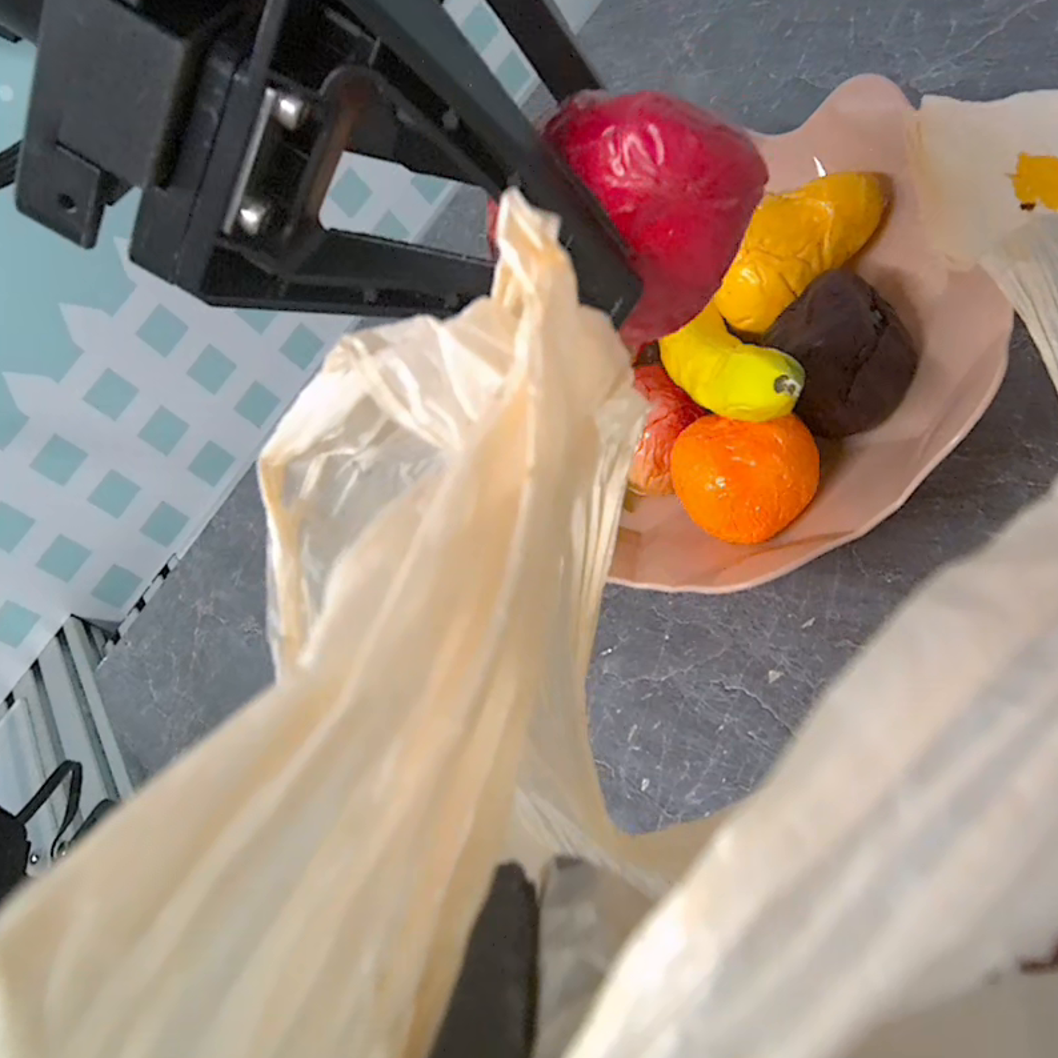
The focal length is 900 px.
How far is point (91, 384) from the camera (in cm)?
67.5
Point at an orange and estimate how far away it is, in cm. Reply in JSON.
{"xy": [742, 471], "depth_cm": 35.1}
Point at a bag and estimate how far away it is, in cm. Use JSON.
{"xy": [103, 998], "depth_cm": 5.4}
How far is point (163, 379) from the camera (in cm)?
70.3
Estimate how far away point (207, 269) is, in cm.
15.5
